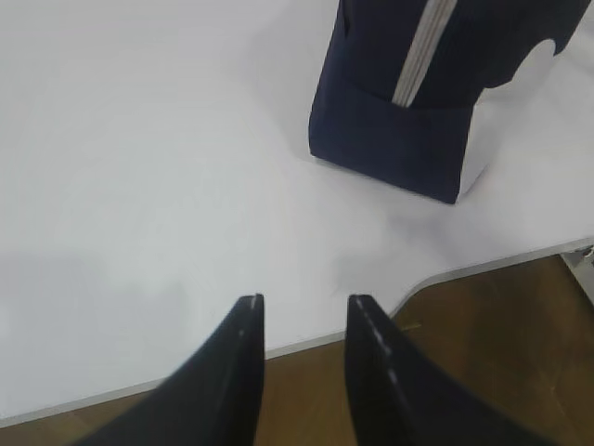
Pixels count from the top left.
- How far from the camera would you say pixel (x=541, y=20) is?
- Approximately 272 millimetres
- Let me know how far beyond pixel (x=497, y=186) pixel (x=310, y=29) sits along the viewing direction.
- Approximately 147 millimetres
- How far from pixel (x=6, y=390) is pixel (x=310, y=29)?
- Approximately 464 millimetres
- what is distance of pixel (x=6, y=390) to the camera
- Approximately 309 millimetres
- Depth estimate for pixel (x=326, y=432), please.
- Approximately 1002 millimetres
